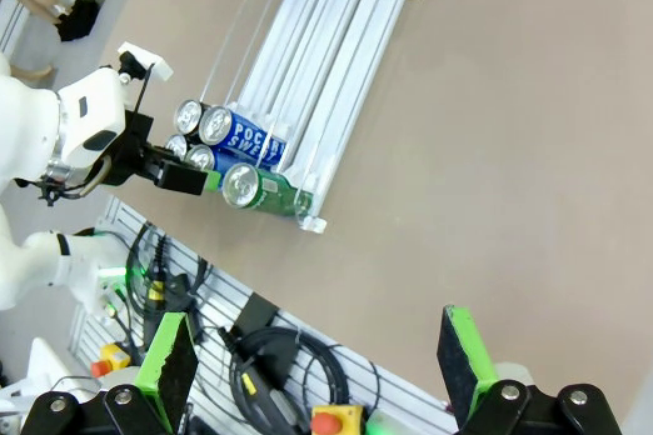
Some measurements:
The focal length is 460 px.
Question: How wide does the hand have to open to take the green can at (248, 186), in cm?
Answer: 4.7 cm.

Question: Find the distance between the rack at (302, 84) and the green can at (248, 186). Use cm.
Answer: 22.5 cm.

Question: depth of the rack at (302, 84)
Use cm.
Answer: 67.3 cm.

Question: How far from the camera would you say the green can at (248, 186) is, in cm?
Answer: 51.3 cm.

